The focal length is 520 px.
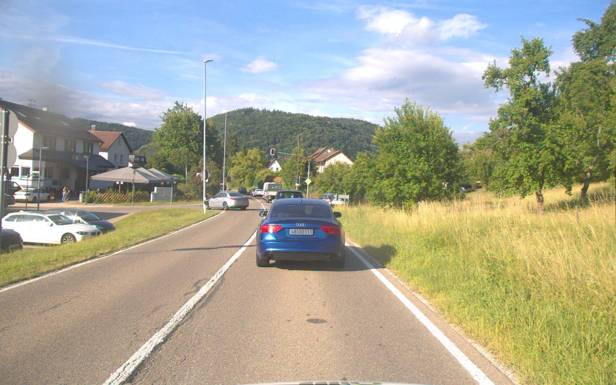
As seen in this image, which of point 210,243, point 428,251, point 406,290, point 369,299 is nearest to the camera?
point 369,299

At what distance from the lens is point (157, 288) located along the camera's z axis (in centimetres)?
807

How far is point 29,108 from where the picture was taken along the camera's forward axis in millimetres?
62480

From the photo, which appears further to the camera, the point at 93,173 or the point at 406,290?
the point at 93,173

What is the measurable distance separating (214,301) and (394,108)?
25402 mm

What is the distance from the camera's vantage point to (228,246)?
1431 centimetres

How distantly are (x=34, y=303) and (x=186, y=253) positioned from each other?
220 inches

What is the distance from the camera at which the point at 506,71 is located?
25840 millimetres

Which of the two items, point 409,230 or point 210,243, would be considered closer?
point 210,243

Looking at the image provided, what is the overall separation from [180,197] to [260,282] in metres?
50.7

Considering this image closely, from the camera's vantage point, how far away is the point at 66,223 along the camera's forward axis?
80.9ft

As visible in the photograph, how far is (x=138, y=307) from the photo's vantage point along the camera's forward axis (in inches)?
265

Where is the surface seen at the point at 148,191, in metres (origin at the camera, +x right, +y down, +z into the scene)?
(-20.90, 0.27, 65.90)

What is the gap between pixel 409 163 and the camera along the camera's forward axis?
2929cm

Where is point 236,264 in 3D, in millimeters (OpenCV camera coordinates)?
(-1591, 1497, 10840)

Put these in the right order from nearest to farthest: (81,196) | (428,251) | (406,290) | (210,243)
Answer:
1. (406,290)
2. (428,251)
3. (210,243)
4. (81,196)

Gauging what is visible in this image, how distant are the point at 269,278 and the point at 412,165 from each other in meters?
21.0

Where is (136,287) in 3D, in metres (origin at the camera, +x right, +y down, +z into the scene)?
(-2.74, 1.46, 8.04)

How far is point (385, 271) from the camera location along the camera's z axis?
1023 centimetres

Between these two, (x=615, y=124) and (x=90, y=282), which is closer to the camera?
(x=90, y=282)

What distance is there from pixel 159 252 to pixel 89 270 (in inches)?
120

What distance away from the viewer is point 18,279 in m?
8.74

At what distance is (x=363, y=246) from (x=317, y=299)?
8.01 metres
